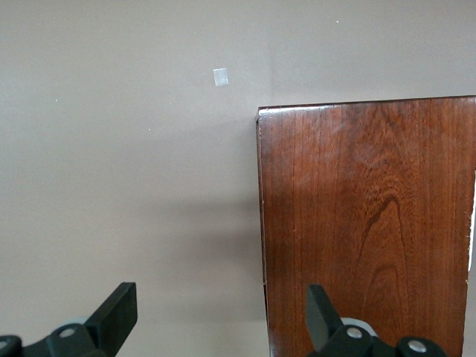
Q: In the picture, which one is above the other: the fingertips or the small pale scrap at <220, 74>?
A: the small pale scrap at <220, 74>
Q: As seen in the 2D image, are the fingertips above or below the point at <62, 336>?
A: above
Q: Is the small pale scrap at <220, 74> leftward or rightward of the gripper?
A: left
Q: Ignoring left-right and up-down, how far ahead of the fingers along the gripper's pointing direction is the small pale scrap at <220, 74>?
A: 382mm
